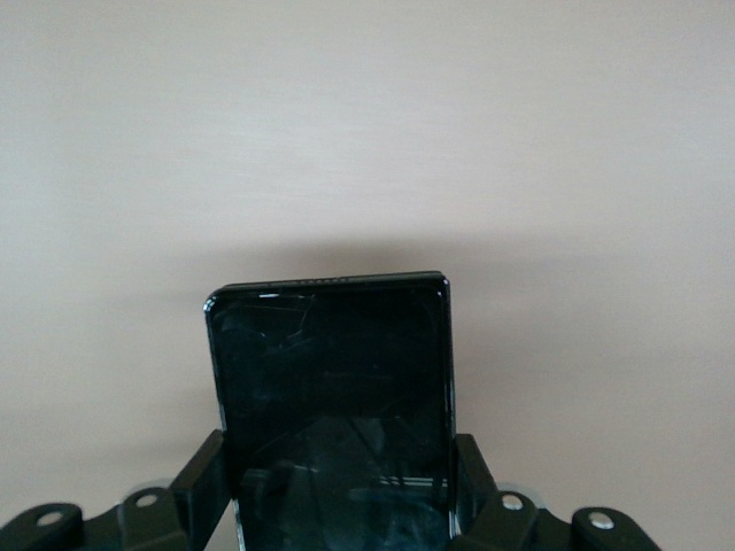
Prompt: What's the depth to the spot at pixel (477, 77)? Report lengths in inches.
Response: 8.0

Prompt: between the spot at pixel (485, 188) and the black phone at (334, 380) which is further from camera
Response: spot at pixel (485, 188)

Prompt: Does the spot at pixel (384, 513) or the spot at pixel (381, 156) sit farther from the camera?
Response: spot at pixel (381, 156)

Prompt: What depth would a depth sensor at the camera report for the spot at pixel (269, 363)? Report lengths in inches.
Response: 5.2

